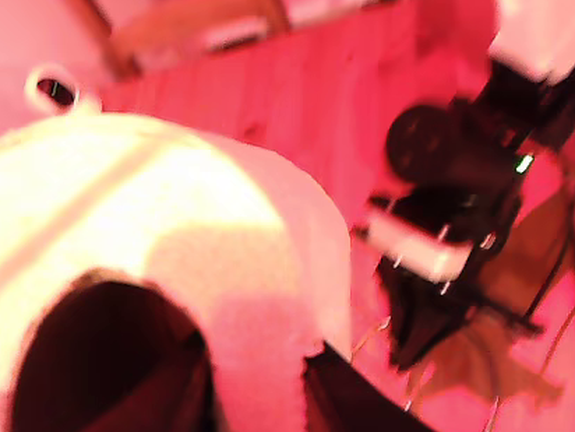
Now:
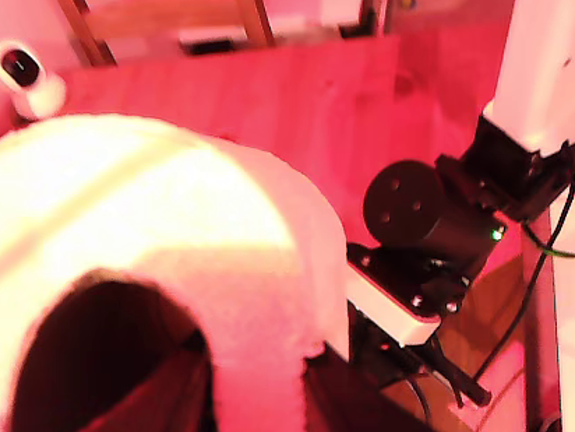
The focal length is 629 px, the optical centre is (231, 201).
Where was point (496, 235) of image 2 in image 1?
[521, 166]
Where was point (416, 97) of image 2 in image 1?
[438, 54]
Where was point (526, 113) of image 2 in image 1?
[530, 43]
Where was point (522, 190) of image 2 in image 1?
[541, 117]
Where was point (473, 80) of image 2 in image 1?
[492, 28]
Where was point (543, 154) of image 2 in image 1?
[555, 79]
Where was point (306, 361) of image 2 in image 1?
on the gripper
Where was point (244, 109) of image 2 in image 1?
[271, 96]
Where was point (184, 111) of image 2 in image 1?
[214, 107]
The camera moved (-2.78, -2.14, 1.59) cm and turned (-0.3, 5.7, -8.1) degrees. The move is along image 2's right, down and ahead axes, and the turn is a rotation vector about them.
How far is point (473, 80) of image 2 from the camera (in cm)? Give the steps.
In image 1: (492, 28)
Lens distortion: small
Corrected for the turn = (492, 28) rotated by (0.3, -5.7, 8.1) degrees = (443, 64)
Disparity in x = 443 − 473 = -30 px
Pixels from centre = 443 − 231 = 212 px
Depth = (focal length × move right − pixels from centre × move ahead) / disparity = (629 × (-2.78) − 212 × 1.59) / (-30) = (-1748.62 − 337.08) / (-30) = -2085.7 / (-30) = 69.5 cm
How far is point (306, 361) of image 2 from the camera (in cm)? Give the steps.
In image 1: it moves with the camera, so can't triangulate
Depth by eye ≈ 10.9 cm
